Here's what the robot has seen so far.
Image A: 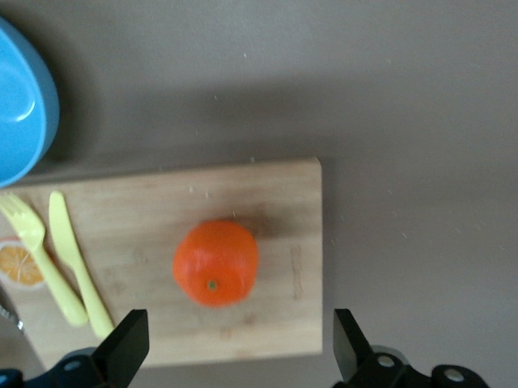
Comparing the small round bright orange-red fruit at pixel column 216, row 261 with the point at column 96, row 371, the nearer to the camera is the point at column 96, row 371.
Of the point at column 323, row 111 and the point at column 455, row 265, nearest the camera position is the point at column 323, row 111.
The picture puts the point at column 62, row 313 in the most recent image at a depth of 13 inches.
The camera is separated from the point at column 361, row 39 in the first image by 10 inches.
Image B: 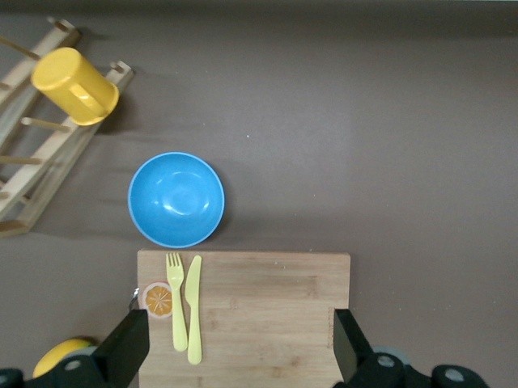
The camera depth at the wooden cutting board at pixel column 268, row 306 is 19 inches.
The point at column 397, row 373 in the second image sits 4 inches from the camera.
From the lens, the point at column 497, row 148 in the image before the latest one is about 11 inches away.
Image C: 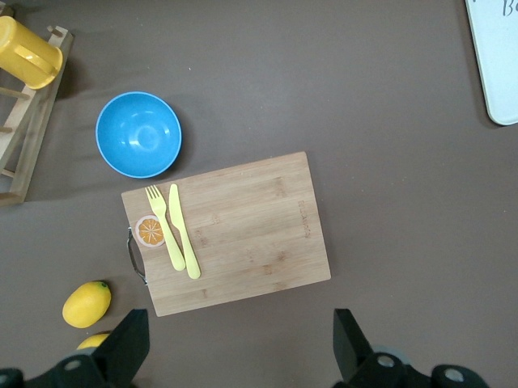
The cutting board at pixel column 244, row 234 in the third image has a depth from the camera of 22 inches.
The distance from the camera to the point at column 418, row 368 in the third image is 24 inches.
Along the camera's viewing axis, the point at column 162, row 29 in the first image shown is 9 inches out.
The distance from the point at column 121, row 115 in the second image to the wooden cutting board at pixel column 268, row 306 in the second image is 15 inches.
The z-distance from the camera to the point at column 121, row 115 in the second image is 19 inches.
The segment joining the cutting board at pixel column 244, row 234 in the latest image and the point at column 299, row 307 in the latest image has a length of 7 inches.
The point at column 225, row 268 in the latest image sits 22 inches from the camera.
